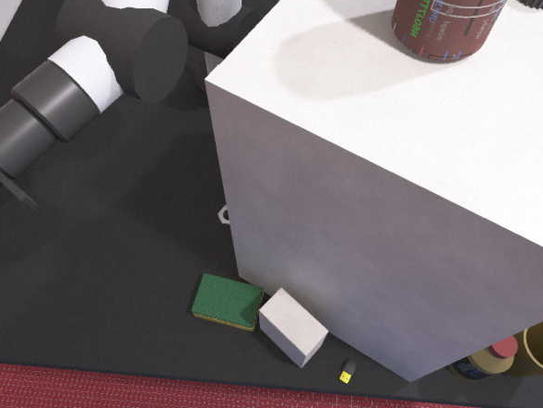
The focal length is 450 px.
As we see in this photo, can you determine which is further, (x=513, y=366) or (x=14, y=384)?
(x=14, y=384)

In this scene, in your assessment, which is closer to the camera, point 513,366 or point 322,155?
point 322,155

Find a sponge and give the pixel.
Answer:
(228,302)

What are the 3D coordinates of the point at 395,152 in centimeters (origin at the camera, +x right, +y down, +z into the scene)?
(8.0, -3.3, 28.6)

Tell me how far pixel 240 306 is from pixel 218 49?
0.407 meters

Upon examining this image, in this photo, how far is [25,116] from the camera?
41.0 centimetres

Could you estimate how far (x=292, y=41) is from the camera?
0.334 m

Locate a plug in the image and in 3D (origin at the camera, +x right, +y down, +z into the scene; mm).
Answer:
(348, 370), at (104, 226, 609)

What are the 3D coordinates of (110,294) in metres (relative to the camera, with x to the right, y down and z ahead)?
(-0.241, 0.136, 0.665)

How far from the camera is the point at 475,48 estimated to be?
0.315 metres

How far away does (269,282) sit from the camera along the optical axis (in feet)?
2.022

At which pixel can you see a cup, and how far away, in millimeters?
[541,348], 595 millimeters

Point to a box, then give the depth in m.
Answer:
[291, 327], 0.547 m

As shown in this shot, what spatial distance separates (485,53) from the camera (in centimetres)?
32.9

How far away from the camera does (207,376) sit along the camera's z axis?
61.2cm

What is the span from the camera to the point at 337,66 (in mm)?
322

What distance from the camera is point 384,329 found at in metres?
0.503

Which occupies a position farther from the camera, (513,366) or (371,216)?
(513,366)

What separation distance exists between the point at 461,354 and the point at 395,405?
872mm

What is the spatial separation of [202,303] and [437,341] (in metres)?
0.323

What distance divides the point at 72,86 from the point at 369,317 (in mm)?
390
